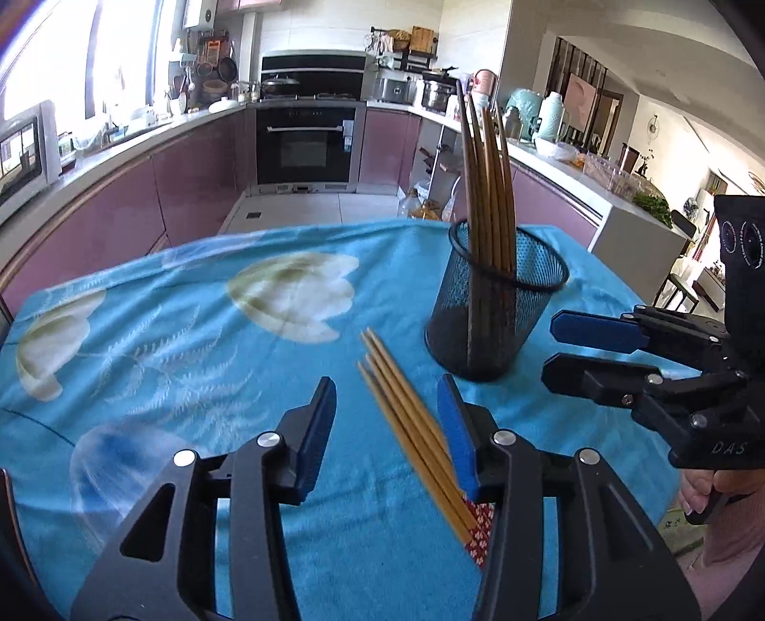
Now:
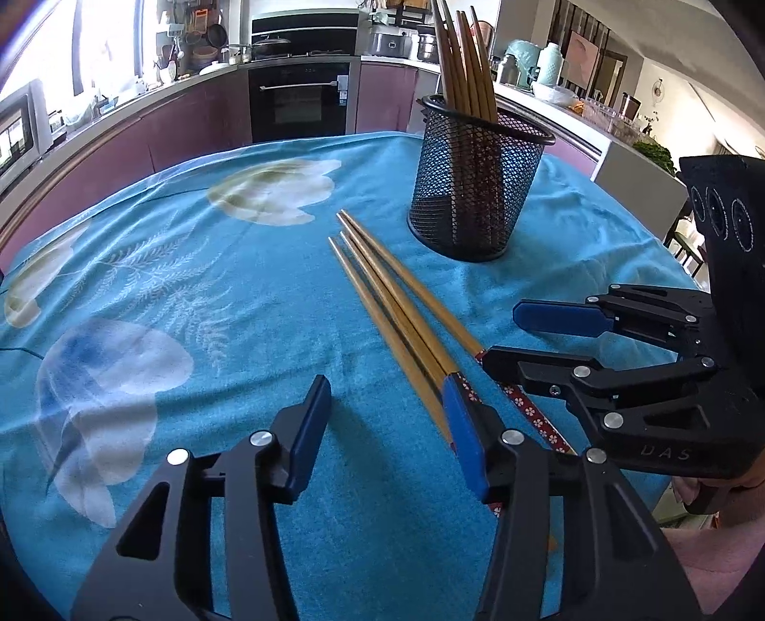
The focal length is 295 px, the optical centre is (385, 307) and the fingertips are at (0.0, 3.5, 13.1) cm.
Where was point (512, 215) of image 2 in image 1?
[520, 340]
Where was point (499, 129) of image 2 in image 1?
[517, 284]
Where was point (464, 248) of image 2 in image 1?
[476, 371]
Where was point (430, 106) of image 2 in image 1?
[454, 246]
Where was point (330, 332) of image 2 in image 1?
[364, 460]
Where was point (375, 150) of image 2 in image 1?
[390, 244]
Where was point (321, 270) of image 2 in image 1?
[351, 397]
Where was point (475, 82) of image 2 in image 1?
[498, 200]
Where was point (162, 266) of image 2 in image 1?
[193, 375]
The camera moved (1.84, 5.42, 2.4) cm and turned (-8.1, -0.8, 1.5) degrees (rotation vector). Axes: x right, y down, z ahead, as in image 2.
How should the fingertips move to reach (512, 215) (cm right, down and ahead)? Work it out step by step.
In image 1: (520, 340)
Lens distortion: too large to triangulate
Depth by eye ≈ 17.2 cm
Right of the camera ≈ 8.2 cm
Down from the camera ≈ -6.0 cm
From the fingertips = (right, down, depth) − fingertips = (8.2, -6.0, 17.2) − (0.0, 3.5, 13.1) = (8.2, -9.5, 4.1) cm
Between the fingers? no
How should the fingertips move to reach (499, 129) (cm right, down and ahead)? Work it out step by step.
In image 1: (517, 284)
Lens distortion: too large to triangulate
Depth by eye ≈ 11.8 cm
Right of the camera ≈ 5.6 cm
Down from the camera ≈ -8.8 cm
From the fingertips = (right, down, depth) − fingertips = (5.6, -8.8, 11.8) − (0.0, 3.5, 13.1) = (5.6, -12.3, -1.3) cm
Between the fingers? no
